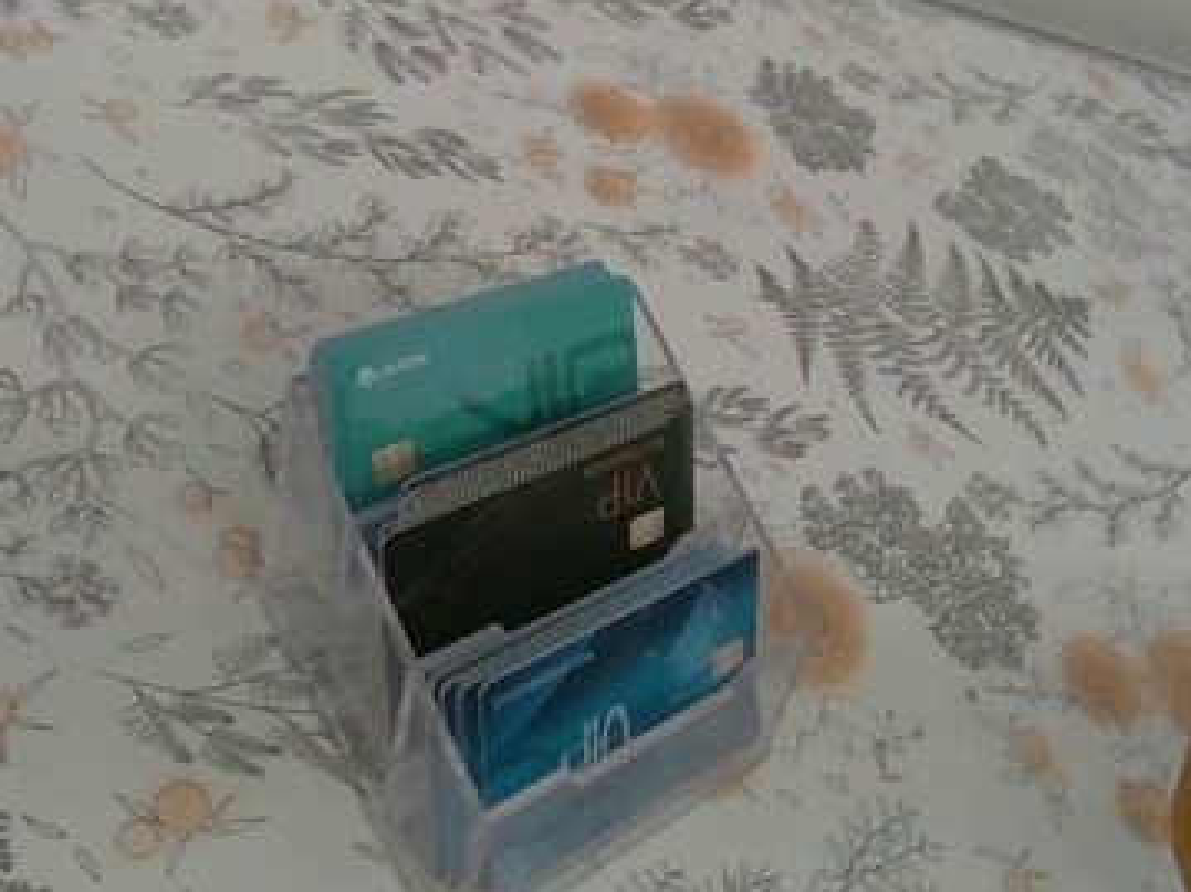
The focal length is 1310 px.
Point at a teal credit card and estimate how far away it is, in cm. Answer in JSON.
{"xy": [439, 386], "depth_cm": 30.2}
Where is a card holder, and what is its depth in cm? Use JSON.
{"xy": [482, 867], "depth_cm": 27.5}
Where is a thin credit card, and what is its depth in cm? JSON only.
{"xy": [512, 535], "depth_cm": 29.5}
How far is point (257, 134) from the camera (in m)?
0.415
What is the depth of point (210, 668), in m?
0.308
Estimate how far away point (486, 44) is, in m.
0.483
